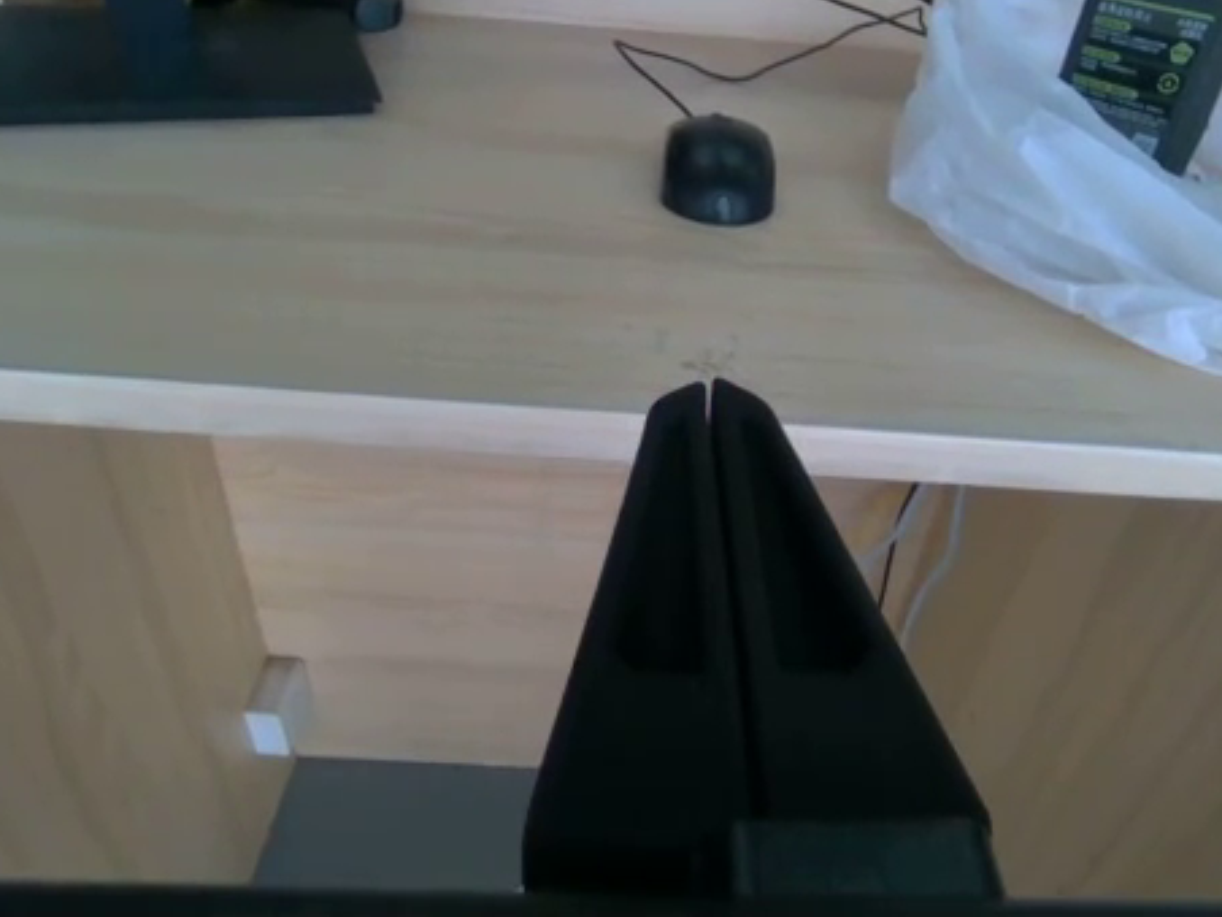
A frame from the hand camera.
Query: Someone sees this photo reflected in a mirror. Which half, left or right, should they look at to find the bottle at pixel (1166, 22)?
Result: left
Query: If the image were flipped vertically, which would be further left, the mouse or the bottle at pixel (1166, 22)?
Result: the mouse
